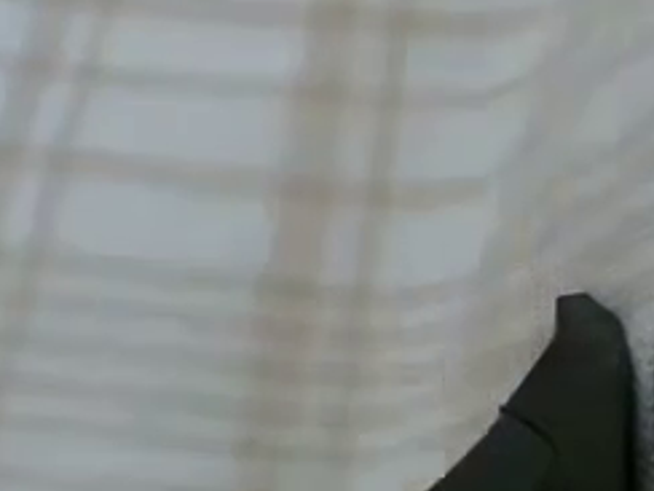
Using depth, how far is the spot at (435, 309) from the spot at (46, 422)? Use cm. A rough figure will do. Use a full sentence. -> In the real scene, the spot at (435, 309) and the spot at (46, 422) are separated by 8 cm, point to point.
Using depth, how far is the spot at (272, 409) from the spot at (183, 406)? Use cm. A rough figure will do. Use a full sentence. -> In the real scene, the spot at (272, 409) and the spot at (183, 406) are separated by 2 cm, point to point.
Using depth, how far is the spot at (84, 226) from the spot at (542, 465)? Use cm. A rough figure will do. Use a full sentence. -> In the real scene, the spot at (84, 226) and the spot at (542, 465) are separated by 15 cm, point to point.
